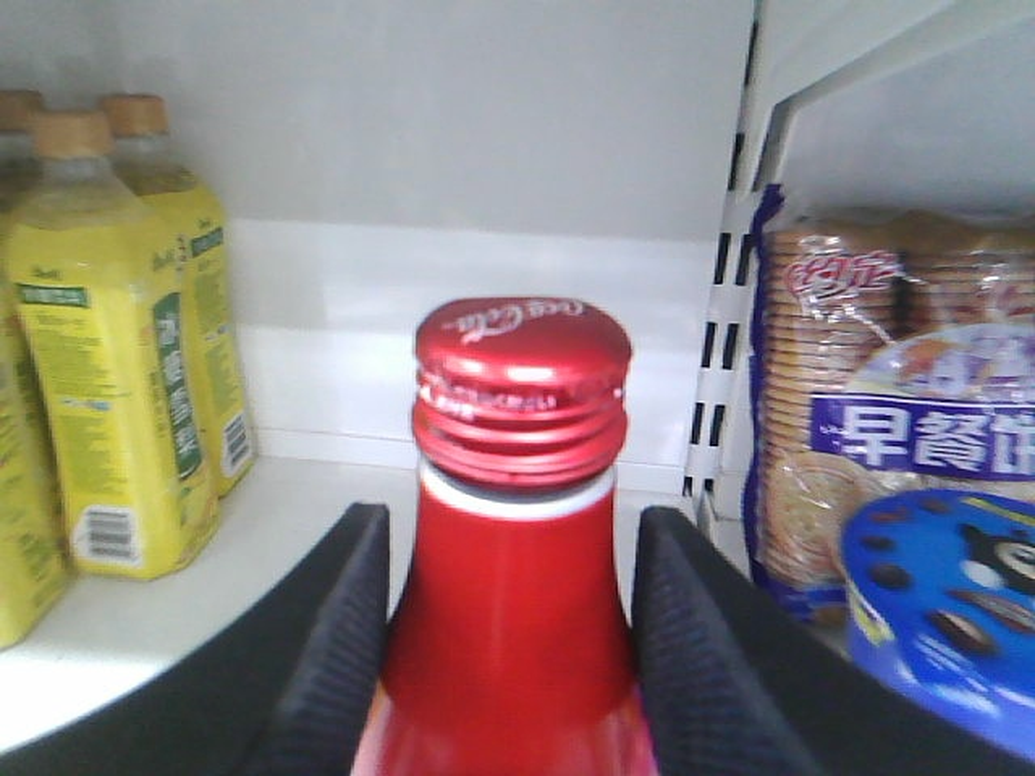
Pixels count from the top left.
Prompt: How long is the yellow label at (94, 286) from one end to the other?
Response: 165 millimeters.

Prompt: Could you estimate how far the yellow label at (94, 286) is from the camera?
Response: 329 millimeters.

